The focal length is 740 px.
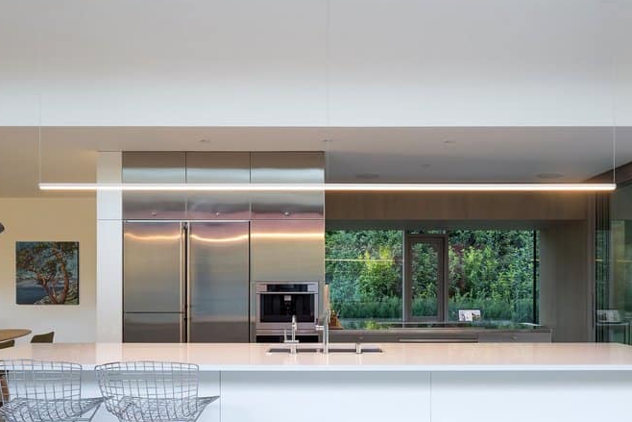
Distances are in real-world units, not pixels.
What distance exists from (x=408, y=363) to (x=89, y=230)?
7620mm

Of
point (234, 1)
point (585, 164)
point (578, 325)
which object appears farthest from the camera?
point (578, 325)

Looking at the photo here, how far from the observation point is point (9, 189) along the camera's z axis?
9.60 meters

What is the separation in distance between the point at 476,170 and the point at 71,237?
5.83 meters

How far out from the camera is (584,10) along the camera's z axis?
15.3 ft

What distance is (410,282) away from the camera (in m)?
10.1

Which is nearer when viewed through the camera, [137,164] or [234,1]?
[234,1]

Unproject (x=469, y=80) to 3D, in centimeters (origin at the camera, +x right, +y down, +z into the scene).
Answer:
(110, -94, 533)

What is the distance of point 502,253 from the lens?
10341 mm

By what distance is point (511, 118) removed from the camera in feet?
17.8

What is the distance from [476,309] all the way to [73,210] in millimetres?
5839

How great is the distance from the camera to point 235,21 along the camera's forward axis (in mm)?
4854

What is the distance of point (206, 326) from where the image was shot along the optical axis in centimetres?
663

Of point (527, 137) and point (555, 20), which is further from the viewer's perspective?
point (527, 137)

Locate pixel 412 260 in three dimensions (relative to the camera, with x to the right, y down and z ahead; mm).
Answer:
(1329, 687, 10176)

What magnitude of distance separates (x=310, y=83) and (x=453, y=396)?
2435 millimetres

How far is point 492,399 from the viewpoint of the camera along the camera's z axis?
166 inches

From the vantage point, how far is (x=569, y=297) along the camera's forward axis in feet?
30.4

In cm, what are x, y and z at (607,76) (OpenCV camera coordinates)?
(208, -96, 527)

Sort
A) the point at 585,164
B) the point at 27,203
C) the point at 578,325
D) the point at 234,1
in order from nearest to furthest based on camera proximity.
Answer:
the point at 234,1 → the point at 585,164 → the point at 578,325 → the point at 27,203

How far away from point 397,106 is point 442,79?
0.38 m

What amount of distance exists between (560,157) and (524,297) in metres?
3.77

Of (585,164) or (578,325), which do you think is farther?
(578,325)
